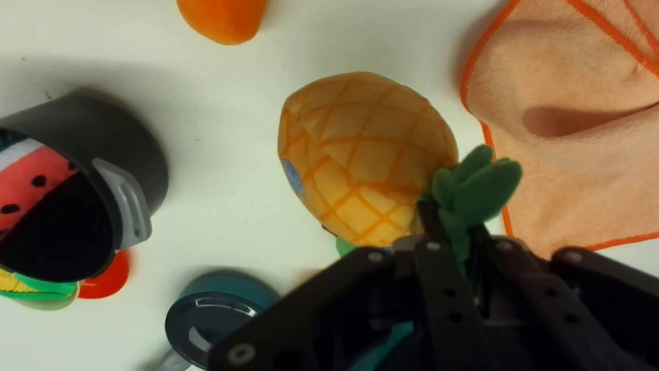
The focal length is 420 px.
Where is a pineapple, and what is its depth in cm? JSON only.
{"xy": [366, 143], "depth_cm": 16.9}
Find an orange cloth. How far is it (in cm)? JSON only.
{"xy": [582, 84], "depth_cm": 26.9}
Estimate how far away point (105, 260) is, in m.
0.274
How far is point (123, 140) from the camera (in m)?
0.285
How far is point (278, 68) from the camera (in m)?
0.296
